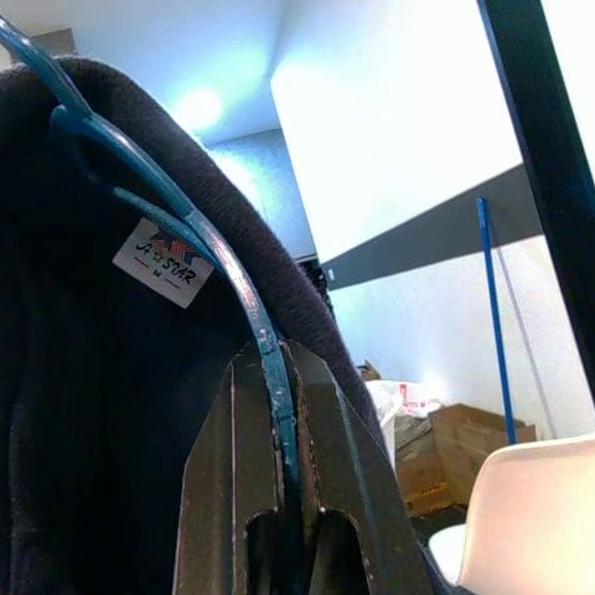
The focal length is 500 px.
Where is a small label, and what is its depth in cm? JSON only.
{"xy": [163, 263], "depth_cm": 13.6}
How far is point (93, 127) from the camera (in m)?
0.098
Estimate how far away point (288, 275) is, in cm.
10.7
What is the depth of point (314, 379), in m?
0.080
